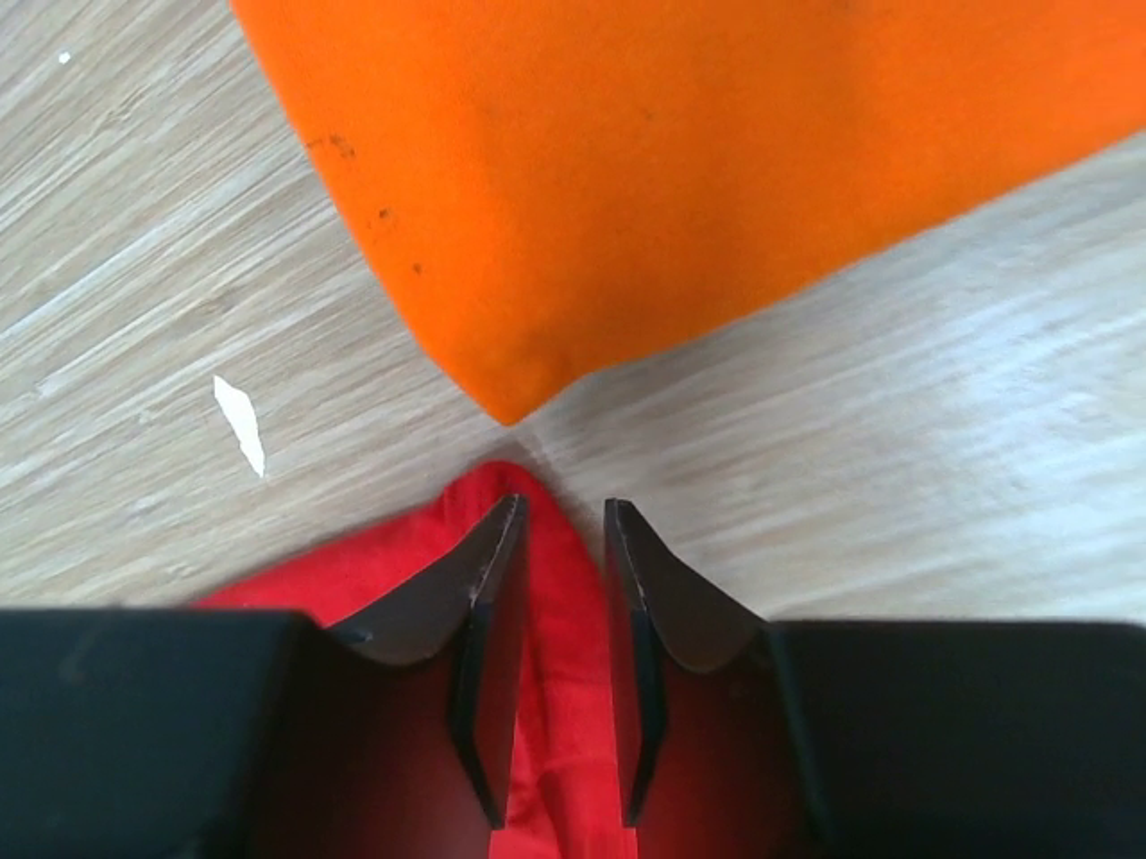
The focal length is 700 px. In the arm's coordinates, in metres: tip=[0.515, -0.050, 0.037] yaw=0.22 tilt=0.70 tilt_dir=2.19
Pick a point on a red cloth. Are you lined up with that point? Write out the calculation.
Red cloth: pixel (563, 788)
Where the gripper would land, going straight down: (588, 487)
Gap right in the image: about -0.004 m
Gap up in the image: about -0.081 m
Image right, in the arm's axes = (cos(yaw), sin(yaw)) = (cos(0.22), sin(0.22)) = (0.976, 0.218)
Image up, in the arm's axes = (-sin(yaw), cos(yaw)) = (-0.218, 0.976)
Move = gap right * image right + gap up * image up = -0.004 * (0.976, 0.218) + (-0.081) * (-0.218, 0.976) = (0.014, -0.080) m
Target = tip + move = (0.515, -0.050) + (0.014, -0.080) = (0.529, -0.130) m
Length of the move = sqrt(0.014^2 + (-0.080)^2) = 0.081 m
Lined up (within 0.02 m)? 0.081 >= 0.02, so no
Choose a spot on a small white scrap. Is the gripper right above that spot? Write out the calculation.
Small white scrap: pixel (237, 407)
Where the gripper would land, going straight down: (588, 487)
Gap right in the image: about -0.100 m
Gap up in the image: about 0.012 m
Image right, in the arm's axes = (cos(yaw), sin(yaw)) = (cos(0.22), sin(0.22)) = (0.976, 0.218)
Image up, in the arm's axes = (-sin(yaw), cos(yaw)) = (-0.218, 0.976)
Move = gap right * image right + gap up * image up = -0.100 * (0.976, 0.218) + 0.012 * (-0.218, 0.976) = (-0.100, -0.010) m
Target = tip + move = (0.515, -0.050) + (-0.100, -0.010) = (0.415, -0.060) m
Length of the move = sqrt((-0.100)^2 + (-0.010)^2) = 0.100 m
Lined up (within 0.02 m)? 0.100 >= 0.02, so no
